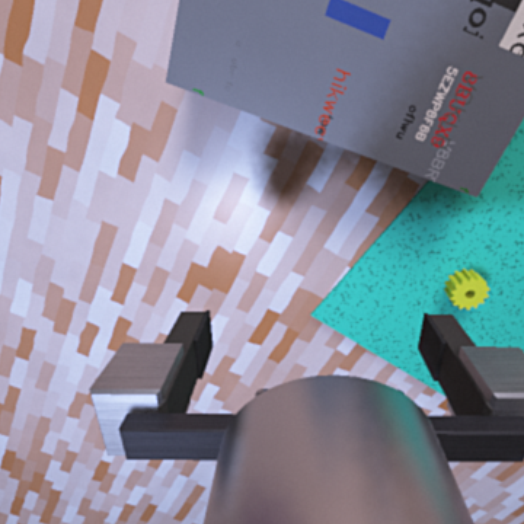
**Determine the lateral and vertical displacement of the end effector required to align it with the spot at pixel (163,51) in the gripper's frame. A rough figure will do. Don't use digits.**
left: eighty-four millimetres and up: one hundred sixteen millimetres

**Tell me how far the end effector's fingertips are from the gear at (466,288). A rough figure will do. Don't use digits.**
one hundred forty-two millimetres

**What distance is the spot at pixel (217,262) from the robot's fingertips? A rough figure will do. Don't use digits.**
one hundred twenty-seven millimetres

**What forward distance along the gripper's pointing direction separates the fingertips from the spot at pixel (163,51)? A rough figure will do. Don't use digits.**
one hundred three millimetres

